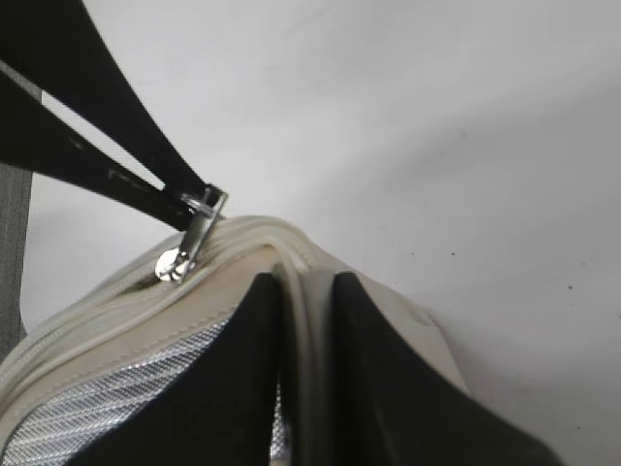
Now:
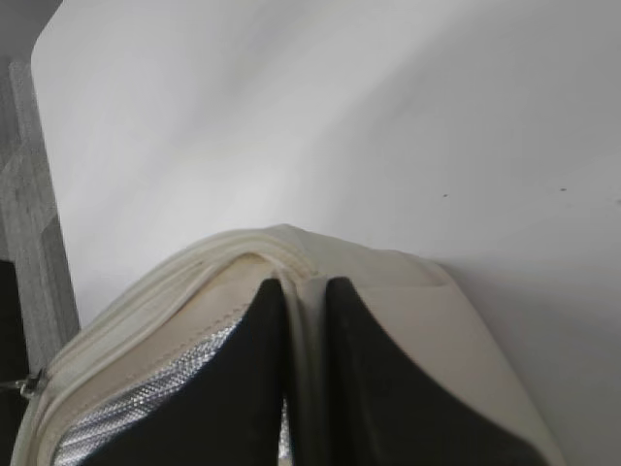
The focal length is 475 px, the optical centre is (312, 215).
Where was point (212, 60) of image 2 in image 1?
[282, 29]
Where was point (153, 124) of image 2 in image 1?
[191, 67]
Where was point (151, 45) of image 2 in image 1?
out of view
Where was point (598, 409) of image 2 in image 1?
out of view
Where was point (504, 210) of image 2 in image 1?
[546, 303]
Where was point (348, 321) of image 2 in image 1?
on the gripper
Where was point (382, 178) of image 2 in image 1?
[428, 221]
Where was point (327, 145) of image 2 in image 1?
[379, 165]
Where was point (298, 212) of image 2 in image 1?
[323, 220]
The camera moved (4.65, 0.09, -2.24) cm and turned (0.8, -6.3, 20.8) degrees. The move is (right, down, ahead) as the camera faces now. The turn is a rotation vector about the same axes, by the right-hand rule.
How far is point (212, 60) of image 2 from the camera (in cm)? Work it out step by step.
Match in image 1: (282, 29)
Lens distortion: small
With the camera's turn undone = (282, 29) rotated by (-0.8, 6.3, -20.8) degrees = (271, 51)
Parallax in x = 271 − 212 = 59 px
Pixels from centre = 271 − 312 = -41 px
Depth = (focal length × move right − pixels from centre × move ahead) ÷ parallax = (475 × 4.65 − (-41) × (-2.24)) ÷ 59 = (2208.75 − 91.84) ÷ 59 = 2116.91 ÷ 59 = 35.9 cm
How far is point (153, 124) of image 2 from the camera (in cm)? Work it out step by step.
Match in image 1: (191, 67)
Lens distortion: small
With the camera's turn undone = (191, 67) rotated by (-0.8, 6.3, -20.8) degrees = (203, 120)
Parallax in x = 203 − 153 = 50 px
Pixels from centre = 203 − 312 = -109 px
Depth = (focal length × move right − pixels from centre × move ahead) ÷ parallax = (475 × 4.65 − (-109) × (-2.24)) ÷ 50 = (2208.75 − 244.16) ÷ 50 = 1964.59 ÷ 50 = 39.3 cm
